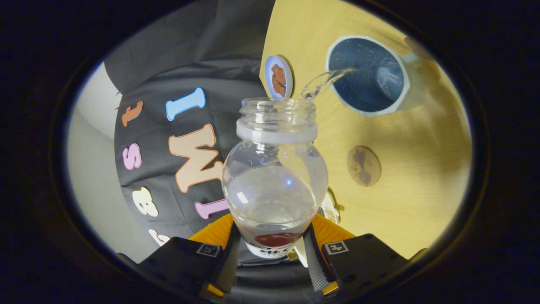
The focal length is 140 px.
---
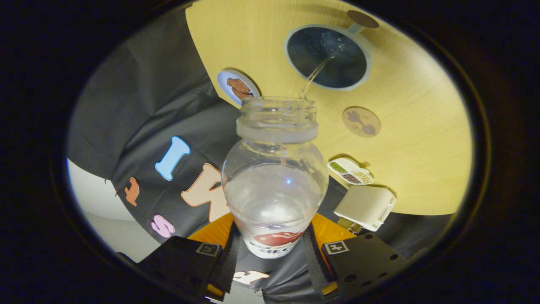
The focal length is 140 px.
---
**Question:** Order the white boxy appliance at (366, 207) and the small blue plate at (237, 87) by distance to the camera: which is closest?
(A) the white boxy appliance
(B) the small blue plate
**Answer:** A

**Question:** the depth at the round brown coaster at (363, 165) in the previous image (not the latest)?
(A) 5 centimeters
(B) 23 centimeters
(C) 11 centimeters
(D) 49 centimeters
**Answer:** B

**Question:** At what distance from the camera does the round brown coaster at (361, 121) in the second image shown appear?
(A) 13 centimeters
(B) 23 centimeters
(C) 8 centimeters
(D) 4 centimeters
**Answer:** B

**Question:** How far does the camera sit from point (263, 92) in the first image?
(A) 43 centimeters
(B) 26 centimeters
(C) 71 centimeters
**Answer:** C

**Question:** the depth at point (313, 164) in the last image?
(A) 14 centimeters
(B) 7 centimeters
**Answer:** B

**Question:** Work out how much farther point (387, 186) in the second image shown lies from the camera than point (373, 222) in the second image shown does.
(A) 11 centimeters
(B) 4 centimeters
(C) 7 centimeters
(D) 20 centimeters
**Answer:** C

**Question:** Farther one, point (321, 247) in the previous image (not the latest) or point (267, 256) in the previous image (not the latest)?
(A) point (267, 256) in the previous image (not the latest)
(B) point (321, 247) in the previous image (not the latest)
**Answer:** A

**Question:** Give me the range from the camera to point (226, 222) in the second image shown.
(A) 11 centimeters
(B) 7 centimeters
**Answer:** A

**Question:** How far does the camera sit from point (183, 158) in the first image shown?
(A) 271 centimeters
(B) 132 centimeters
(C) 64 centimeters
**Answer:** C

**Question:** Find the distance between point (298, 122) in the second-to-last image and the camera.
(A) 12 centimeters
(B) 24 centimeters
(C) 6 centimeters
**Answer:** C

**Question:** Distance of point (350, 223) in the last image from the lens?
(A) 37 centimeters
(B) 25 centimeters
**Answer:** A

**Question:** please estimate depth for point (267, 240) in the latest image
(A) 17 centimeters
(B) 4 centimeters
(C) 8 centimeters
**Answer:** C

